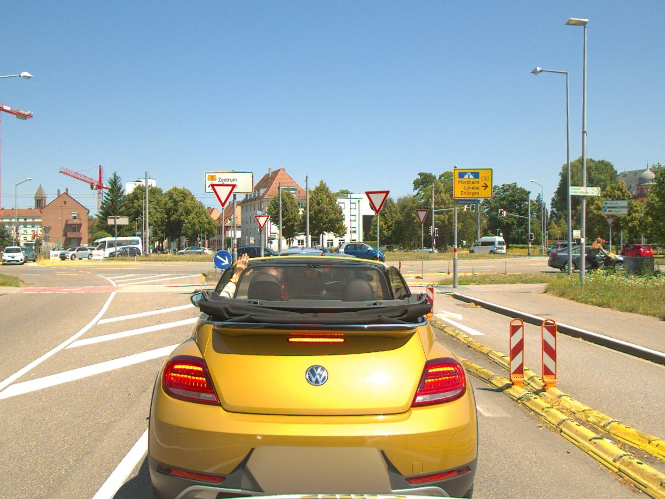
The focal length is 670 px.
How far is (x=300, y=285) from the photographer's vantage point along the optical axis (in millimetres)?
4631

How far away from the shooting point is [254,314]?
363 centimetres

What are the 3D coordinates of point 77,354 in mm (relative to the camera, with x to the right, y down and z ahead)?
(-3700, 1448, 9666)

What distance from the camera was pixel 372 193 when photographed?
21667 millimetres

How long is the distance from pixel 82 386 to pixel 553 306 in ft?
39.6

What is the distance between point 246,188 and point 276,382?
2250cm

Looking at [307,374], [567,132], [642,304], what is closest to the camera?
[307,374]

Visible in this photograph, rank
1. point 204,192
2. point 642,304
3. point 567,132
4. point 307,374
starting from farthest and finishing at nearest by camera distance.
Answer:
1. point 567,132
2. point 204,192
3. point 642,304
4. point 307,374

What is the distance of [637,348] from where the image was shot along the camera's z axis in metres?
10.3

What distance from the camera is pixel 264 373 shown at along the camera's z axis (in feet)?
11.0

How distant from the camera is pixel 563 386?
765cm

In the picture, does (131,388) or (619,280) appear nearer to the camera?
(131,388)

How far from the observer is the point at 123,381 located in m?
7.66

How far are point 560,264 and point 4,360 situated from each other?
32.9 metres

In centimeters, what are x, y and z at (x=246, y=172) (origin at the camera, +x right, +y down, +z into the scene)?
(-326, -278, 2541)

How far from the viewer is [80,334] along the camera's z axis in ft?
40.2

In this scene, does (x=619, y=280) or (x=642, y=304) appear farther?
(x=619, y=280)

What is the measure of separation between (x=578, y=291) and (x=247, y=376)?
54.7ft

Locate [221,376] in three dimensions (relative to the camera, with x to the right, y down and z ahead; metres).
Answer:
(-0.56, 0.60, 3.34)

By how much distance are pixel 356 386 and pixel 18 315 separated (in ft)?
50.5

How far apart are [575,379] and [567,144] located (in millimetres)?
27421

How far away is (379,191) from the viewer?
2157cm

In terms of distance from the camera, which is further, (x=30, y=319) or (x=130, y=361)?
(x=30, y=319)
